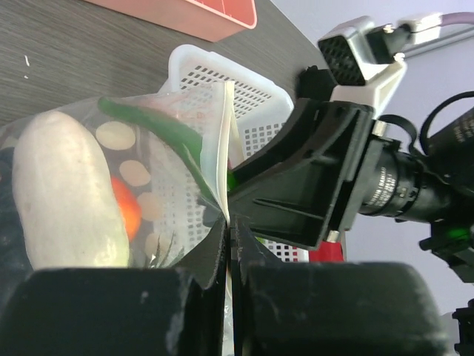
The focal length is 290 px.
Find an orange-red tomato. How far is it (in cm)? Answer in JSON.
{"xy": [127, 202], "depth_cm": 19.9}
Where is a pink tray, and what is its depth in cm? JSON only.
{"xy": [211, 20], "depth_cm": 42.7}
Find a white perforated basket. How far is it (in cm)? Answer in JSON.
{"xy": [264, 105], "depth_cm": 49.5}
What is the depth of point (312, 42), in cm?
88.1
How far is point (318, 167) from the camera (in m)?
0.20
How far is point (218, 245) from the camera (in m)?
0.10
